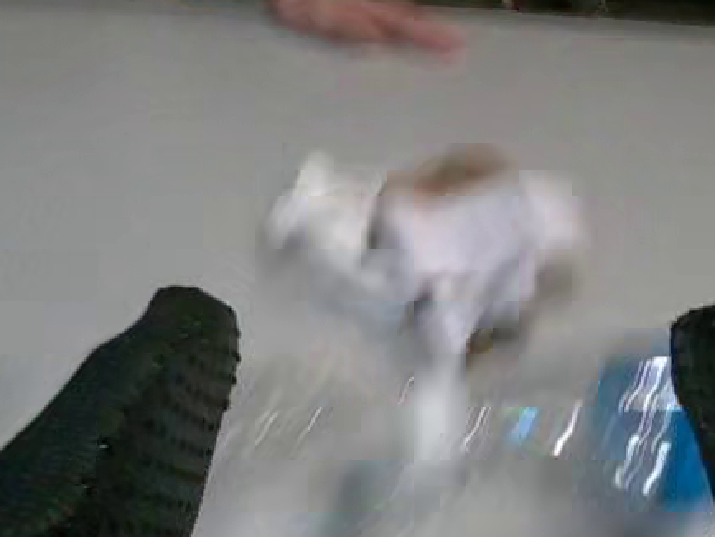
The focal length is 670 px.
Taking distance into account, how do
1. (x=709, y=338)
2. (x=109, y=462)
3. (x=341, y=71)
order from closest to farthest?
(x=109, y=462)
(x=709, y=338)
(x=341, y=71)

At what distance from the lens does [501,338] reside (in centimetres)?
25.5

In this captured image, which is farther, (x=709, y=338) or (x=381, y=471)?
(x=381, y=471)

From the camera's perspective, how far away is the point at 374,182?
35.3 centimetres

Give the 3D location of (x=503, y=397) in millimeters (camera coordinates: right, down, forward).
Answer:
(50, 45, 228)

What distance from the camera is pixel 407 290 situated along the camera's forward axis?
0.242 meters

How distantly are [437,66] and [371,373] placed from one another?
1.147ft

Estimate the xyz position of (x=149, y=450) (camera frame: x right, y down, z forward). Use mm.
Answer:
(-21, 19, 71)

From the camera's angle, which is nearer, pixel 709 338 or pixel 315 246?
pixel 709 338

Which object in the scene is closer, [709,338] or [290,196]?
[709,338]

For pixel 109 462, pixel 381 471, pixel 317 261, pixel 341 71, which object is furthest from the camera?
pixel 341 71

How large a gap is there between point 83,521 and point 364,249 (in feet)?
0.688

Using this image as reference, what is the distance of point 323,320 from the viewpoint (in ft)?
0.852

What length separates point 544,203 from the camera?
0.263 m

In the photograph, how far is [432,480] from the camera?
0.657 ft

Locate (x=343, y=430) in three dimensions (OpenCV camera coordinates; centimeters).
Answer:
(-0.4, 5.2, 21.4)

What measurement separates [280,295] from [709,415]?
0.199m

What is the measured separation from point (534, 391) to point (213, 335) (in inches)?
6.51

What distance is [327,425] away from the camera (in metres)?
0.215

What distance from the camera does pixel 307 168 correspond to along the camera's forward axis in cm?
32.2

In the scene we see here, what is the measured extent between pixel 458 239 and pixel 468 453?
0.272ft

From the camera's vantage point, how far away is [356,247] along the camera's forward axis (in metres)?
0.266
